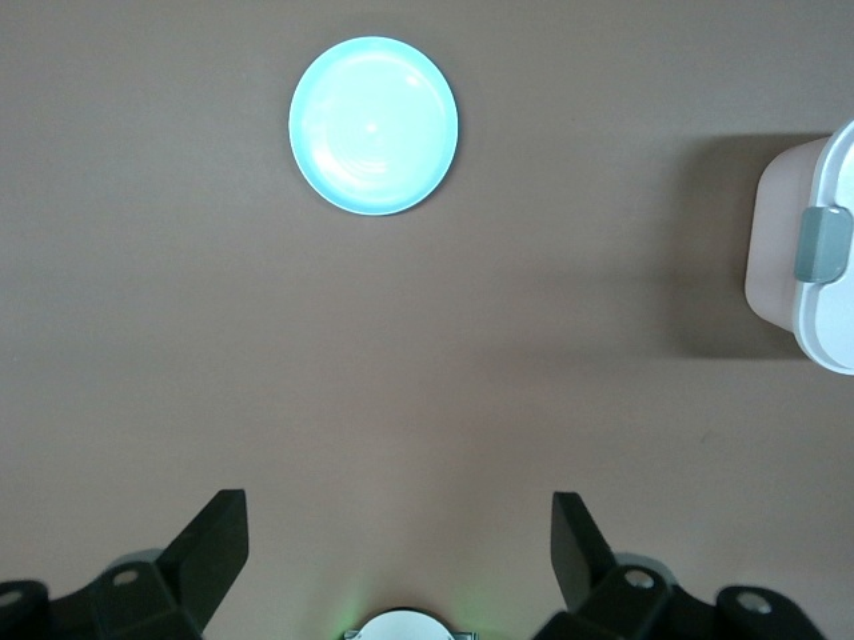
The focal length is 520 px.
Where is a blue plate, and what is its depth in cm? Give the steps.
Position in the image: (375, 127)
Edges: (373, 38), (373, 215)
Size in pixels = 215 − 38 = 177 px
Physical size ≈ 18.4 cm
Distance = focal length × physical size / size in pixels = 520 × 18.4 / 177 = 54.1 cm
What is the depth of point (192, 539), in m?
0.121
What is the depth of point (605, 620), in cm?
8.8
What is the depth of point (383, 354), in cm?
63.4
